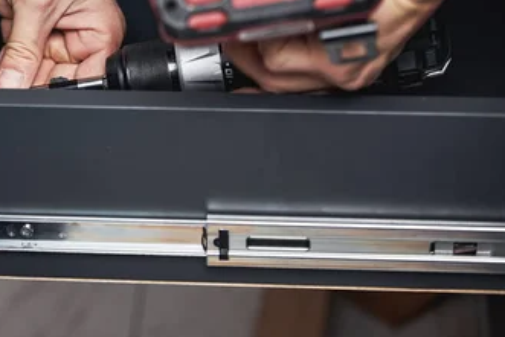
1. Longest side of the cordless drill seen at (x=229, y=77) — how long? Use centimeters. Roughly is fine. Return JSON.
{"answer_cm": 23}
2. From the camera, how far is the cordless drill seen at (x=229, y=77)? Use centimeters. Roughly is fine. Return JSON.
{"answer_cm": 105}
